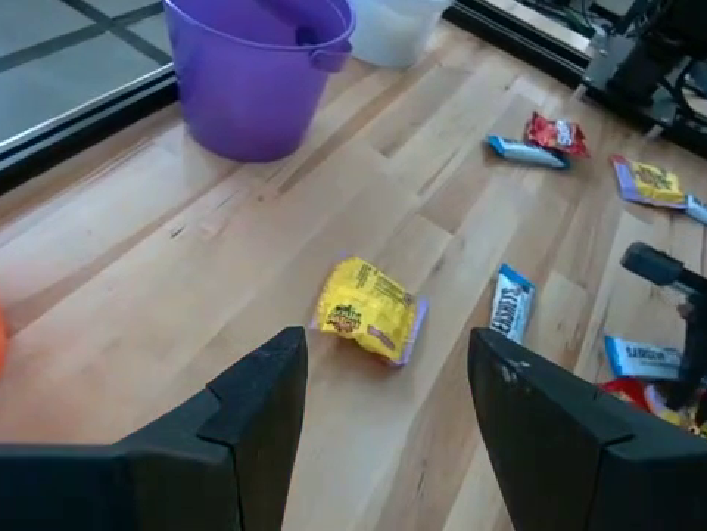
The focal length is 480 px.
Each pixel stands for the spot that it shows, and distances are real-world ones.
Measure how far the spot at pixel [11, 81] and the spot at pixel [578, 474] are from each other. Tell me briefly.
Just about 202.4 cm.
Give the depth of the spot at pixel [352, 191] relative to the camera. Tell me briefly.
The spot at pixel [352, 191] sits about 41.8 cm away.
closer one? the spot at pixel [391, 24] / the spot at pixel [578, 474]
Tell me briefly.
It's the spot at pixel [578, 474].
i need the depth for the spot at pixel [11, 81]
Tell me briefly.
Maybe 157.8 cm.
